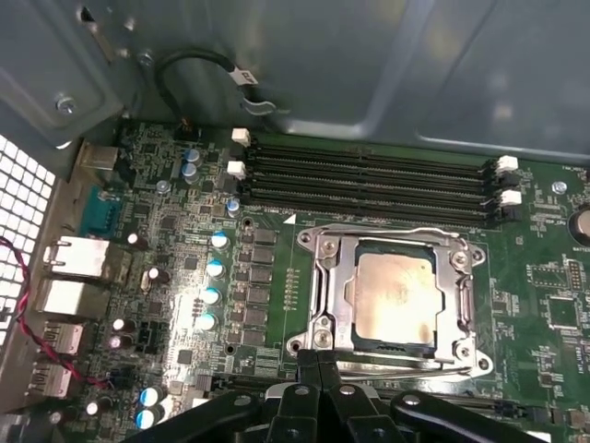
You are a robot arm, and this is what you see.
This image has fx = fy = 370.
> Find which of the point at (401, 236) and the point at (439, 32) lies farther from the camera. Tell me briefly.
That's the point at (401, 236).
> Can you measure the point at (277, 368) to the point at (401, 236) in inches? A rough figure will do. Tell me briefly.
My estimate is 4 inches.
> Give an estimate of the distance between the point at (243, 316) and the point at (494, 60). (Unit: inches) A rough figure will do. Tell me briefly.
Roughly 6 inches.
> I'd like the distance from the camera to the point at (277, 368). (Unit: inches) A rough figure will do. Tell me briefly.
The camera is 7 inches from the point at (277, 368).
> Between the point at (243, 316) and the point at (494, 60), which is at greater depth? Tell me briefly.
The point at (243, 316) is further.
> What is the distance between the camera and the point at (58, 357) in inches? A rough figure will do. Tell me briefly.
Somewhere near 6 inches.
